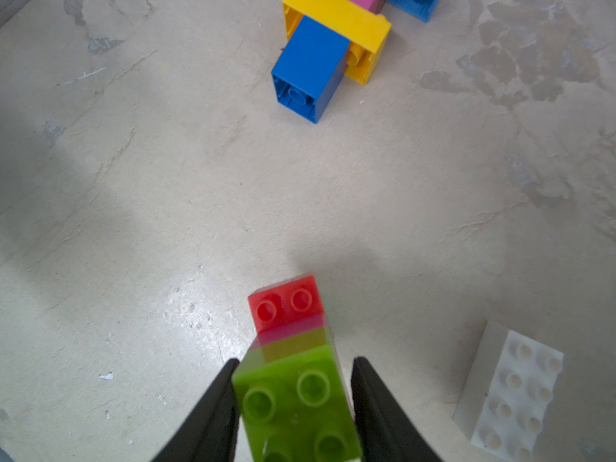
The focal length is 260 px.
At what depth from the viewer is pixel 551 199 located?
177 mm

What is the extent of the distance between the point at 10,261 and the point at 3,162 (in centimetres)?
6.8

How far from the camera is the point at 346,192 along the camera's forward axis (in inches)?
7.01

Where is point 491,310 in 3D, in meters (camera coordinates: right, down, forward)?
(0.118, 0.048, 0.173)

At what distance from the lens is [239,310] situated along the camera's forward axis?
0.174 m

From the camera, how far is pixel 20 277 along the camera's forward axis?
176mm

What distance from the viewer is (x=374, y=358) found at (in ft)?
0.564

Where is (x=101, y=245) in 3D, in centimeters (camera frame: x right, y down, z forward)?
(-14.6, 1.0, 17.7)

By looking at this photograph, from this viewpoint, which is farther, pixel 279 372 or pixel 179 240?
pixel 179 240

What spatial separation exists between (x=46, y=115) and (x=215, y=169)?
13.5 cm

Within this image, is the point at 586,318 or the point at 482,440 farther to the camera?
the point at 586,318

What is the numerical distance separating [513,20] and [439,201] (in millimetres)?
128

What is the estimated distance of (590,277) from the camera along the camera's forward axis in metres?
0.174

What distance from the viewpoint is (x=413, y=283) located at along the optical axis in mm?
174

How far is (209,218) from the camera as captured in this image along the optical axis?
17.7 cm

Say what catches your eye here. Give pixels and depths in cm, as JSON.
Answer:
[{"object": "lime-green brick", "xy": [292, 399], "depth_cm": 7.6}]

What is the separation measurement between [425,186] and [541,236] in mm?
79

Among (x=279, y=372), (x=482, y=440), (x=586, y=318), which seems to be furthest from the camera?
(x=586, y=318)
